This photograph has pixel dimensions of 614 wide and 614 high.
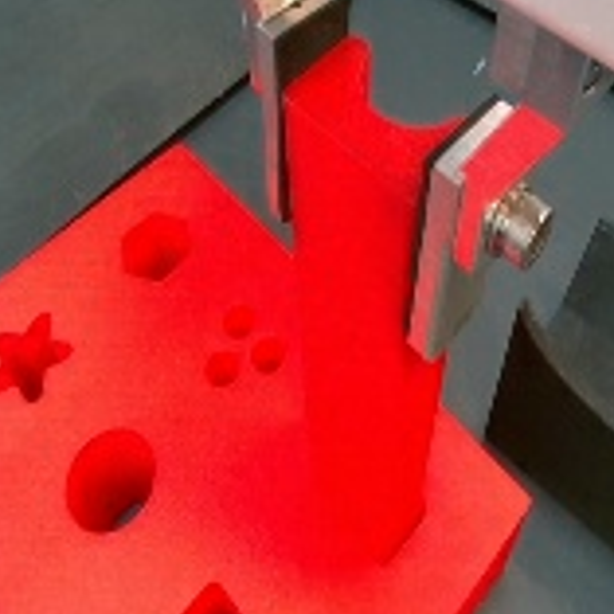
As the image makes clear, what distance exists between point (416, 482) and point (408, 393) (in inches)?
1.89

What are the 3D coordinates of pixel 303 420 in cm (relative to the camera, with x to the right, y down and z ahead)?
(-0.2, 3.5, 25.1)

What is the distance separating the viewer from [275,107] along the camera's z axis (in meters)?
0.141

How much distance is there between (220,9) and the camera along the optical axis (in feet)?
1.400

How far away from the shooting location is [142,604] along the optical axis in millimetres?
217

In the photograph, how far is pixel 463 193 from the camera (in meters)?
0.109

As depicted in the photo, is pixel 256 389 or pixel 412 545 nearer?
pixel 412 545

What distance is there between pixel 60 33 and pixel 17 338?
158mm

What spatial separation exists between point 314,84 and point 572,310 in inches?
9.31

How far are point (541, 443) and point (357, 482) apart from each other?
0.375 feet

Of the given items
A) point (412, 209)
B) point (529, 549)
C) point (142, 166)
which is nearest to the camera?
point (412, 209)

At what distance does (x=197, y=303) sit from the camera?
0.933ft

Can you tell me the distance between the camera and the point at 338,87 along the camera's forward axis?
138mm

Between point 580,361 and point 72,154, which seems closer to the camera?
point 580,361

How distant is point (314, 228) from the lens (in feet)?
0.488

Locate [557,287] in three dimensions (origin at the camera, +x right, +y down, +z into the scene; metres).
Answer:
(0.141, -0.008, 0.342)

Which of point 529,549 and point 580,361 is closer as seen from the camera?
point 529,549

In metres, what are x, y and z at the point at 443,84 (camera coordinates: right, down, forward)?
(0.095, -0.116, 0.432)

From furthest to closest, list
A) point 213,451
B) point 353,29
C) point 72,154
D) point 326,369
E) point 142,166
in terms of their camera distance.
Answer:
point 353,29, point 142,166, point 72,154, point 213,451, point 326,369

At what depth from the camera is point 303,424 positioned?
25.0cm

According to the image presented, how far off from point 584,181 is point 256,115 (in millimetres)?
215

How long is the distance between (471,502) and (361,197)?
134 mm

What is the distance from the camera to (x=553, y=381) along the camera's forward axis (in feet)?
0.808
